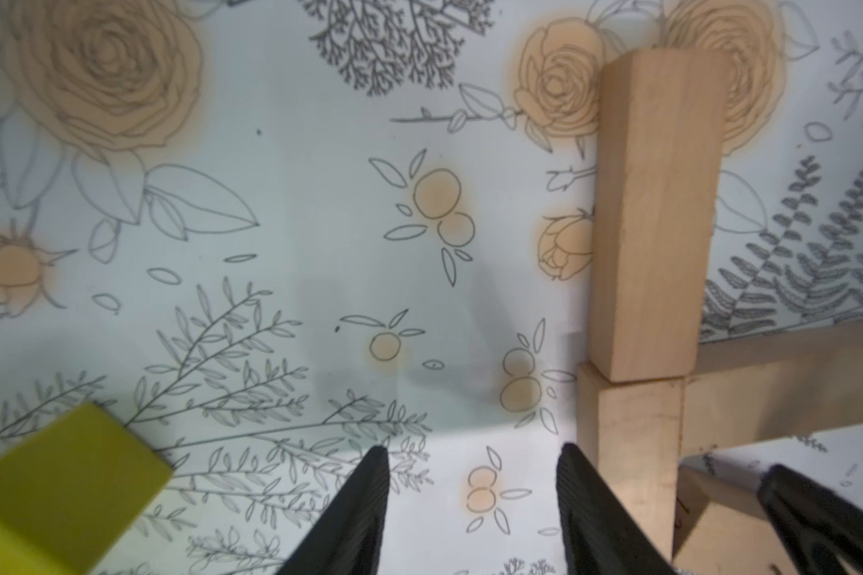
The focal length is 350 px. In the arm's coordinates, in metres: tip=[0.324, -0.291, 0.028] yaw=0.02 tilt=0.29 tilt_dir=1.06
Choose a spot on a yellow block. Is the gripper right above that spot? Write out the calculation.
Yellow block: pixel (63, 492)
Spot straight below the gripper: (462, 433)
Gap right in the image ≈ -0.091 m
Gap up in the image ≈ 0.008 m (as if seen from straight overhead; perspective puts the point's pixel below the landing spot)
Image right, in the arm's axes = (cos(yaw), sin(yaw)) = (cos(0.02), sin(0.02)) = (1.000, 0.020)
Image up, in the arm's axes = (-sin(yaw), cos(yaw)) = (-0.020, 1.000)
Move = gap right × image right + gap up × image up = -0.091 × (1.000, 0.020) + 0.008 × (-0.020, 1.000) = (-0.091, 0.006) m
Goal = tip + move = (0.324, -0.291) + (-0.091, 0.006) = (0.233, -0.285) m
Distance to move = √((-0.091)² + 0.006²) = 0.091 m
Lined up (within 0.02 m)? 0.091 ≥ 0.02, so no
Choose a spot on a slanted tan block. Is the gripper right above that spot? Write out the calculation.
Slanted tan block: pixel (663, 88)
Spot straight below the gripper: (462, 433)
Gap right in the image ≈ 0.043 m
Gap up in the image ≈ 0.089 m
Image right, in the arm's axes = (cos(yaw), sin(yaw)) = (cos(0.02), sin(0.02)) = (1.000, 0.020)
Image up, in the arm's axes = (-sin(yaw), cos(yaw)) = (-0.020, 1.000)
Move = gap right × image right + gap up × image up = 0.043 × (1.000, 0.020) + 0.089 × (-0.020, 1.000) = (0.041, 0.090) m
Goal = tip + move = (0.324, -0.291) + (0.041, 0.090) = (0.365, -0.201) m
Distance to move = √(0.041² + 0.090²) = 0.099 m
Lined up (within 0.02 m)? 0.099 ≥ 0.02, so no
